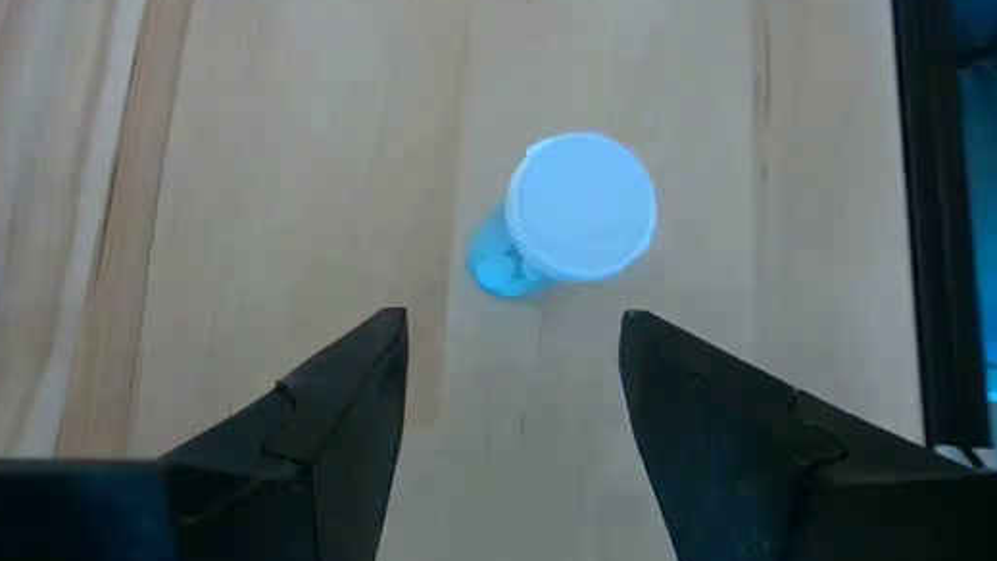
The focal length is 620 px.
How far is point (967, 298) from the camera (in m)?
0.199
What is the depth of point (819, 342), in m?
0.189
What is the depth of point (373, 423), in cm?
7.9
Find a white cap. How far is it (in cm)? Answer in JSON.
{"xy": [583, 196], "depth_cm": 11.0}
